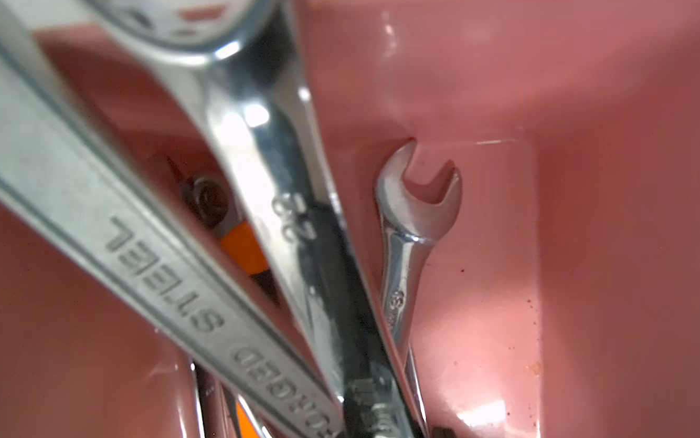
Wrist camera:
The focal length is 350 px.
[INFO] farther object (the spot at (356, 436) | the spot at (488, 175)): spot at (488, 175)
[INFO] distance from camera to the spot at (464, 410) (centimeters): 13.7
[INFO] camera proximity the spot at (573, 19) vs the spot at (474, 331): spot at (573, 19)
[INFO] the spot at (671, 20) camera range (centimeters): 5.6
